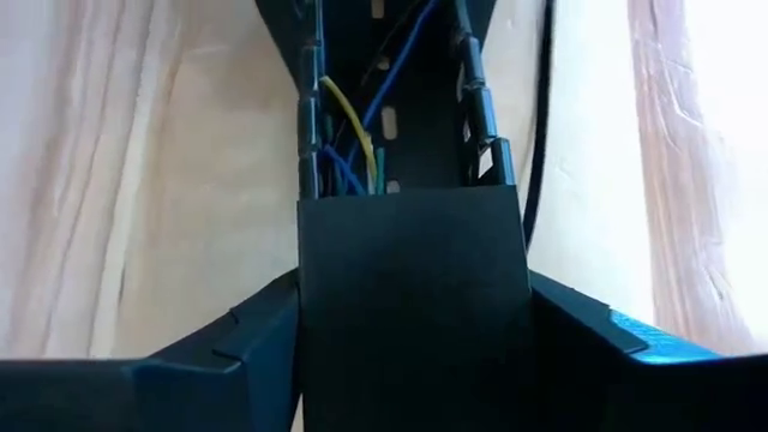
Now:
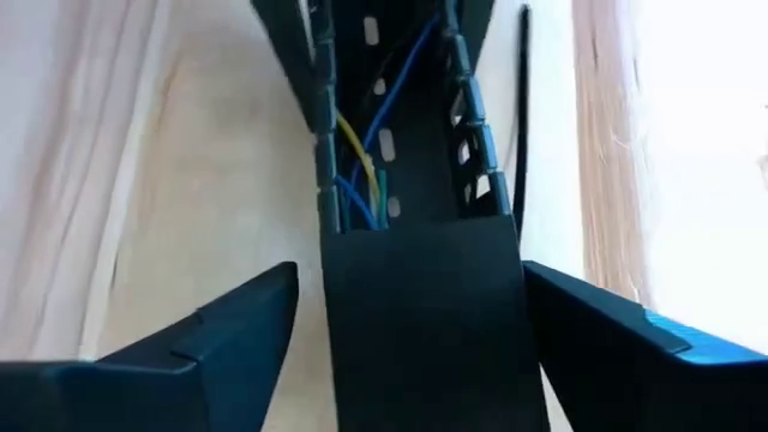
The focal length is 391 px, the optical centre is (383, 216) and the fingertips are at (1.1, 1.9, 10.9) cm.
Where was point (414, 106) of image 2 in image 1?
[422, 85]
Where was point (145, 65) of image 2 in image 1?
[145, 61]
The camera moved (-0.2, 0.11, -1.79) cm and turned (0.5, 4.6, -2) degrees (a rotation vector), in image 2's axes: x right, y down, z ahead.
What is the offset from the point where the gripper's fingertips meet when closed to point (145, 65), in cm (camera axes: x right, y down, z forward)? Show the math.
Same point in image 1: (145, 61)
Lens distortion: small
With the camera's turn undone = (145, 61) rotated by (-0.5, -4.6, 2) degrees = (107, 47)
Disparity in x = 107 - 145 = -38 px
Pixels from centre = 107 - 383 = -276 px
Depth = (focal length · move right - pixels from centre · move ahead) / disparity = (391 · (-0.2) - (-276) · (-1.79)) / (-38) = (-78.2 - 494.04) / (-38) = -572.24 / (-38) = 15.1 cm
Right of the camera = (x - centre x) · depth / focal length = (145 - 383) · 15.1 / 391 = -9.2 cm
Down from the camera = (y - centre y) · depth / focal length = (65 - 216) · 15.1 / 391 = -5.8 cm
Offset = (right, down, depth) - fingertips = (-9.2, -5.8, 15.1) - (1.1, 1.9, 10.9) = (-10.3, -7.7, 4.2) cm
Would closing now pinch that exact spot? no
